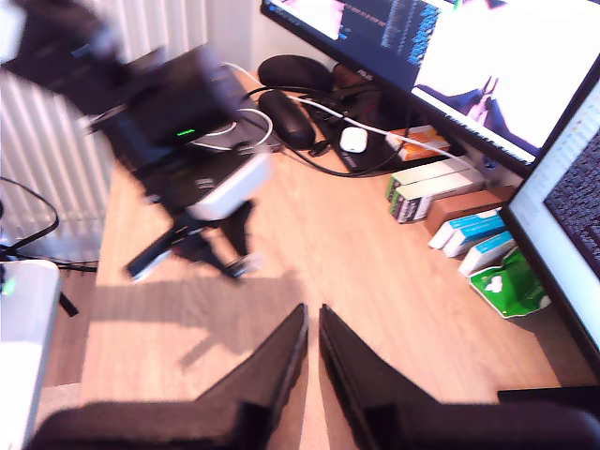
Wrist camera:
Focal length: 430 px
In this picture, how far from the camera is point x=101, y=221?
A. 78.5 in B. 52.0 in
B.
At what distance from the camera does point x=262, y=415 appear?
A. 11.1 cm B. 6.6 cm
B.
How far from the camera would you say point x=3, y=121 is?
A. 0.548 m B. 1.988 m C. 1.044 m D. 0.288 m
C.
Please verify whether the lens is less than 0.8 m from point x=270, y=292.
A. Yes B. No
A.
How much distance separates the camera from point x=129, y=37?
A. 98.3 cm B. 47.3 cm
A.
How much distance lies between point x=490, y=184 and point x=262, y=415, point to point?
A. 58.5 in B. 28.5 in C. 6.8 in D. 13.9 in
B.
